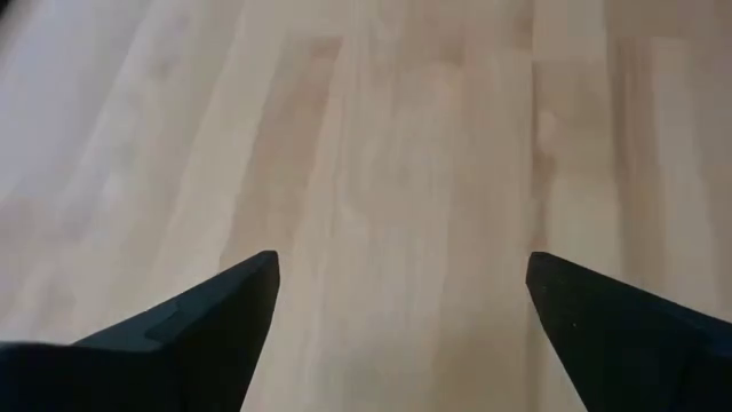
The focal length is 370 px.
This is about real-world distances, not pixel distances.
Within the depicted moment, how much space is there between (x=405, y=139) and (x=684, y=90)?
178mm

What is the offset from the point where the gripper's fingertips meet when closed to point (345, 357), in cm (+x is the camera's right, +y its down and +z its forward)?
(-2.3, 6.2, 9.5)

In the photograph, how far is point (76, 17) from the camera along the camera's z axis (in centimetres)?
34.4

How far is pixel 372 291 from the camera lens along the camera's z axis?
0.707ft

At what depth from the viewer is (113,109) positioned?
0.972 ft

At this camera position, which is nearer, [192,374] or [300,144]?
[192,374]

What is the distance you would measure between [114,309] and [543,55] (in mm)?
332

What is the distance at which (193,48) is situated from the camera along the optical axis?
0.31 meters

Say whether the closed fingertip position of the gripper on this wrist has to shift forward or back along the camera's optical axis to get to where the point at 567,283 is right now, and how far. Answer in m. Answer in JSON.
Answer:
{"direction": "back", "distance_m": 0.022}

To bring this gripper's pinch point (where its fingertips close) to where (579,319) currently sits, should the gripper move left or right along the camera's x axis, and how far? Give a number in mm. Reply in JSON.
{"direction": "right", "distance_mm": 38}

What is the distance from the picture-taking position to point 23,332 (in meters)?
0.24

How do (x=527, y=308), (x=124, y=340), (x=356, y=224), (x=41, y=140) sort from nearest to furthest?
(x=124, y=340) < (x=527, y=308) < (x=356, y=224) < (x=41, y=140)

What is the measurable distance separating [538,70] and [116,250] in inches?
12.31

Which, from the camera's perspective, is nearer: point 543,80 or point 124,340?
point 124,340

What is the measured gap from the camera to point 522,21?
0.27 metres

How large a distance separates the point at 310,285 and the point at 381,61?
16.9 cm

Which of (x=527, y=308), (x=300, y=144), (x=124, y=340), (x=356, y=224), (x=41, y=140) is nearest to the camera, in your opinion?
(x=124, y=340)

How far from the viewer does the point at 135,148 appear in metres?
0.28

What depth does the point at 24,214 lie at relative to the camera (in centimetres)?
27.2

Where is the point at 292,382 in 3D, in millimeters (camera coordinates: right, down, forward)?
(-42, 95, 204)

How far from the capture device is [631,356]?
0.228 feet

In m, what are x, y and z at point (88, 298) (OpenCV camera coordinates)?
(-0.184, 0.058, 0.240)

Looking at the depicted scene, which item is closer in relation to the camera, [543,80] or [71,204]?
[543,80]

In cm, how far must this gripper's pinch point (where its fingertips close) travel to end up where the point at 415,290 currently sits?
10.7

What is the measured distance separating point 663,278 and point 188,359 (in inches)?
9.05

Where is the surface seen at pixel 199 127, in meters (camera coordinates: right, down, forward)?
(-0.127, -0.062, 0.277)

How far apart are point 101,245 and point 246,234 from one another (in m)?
0.11
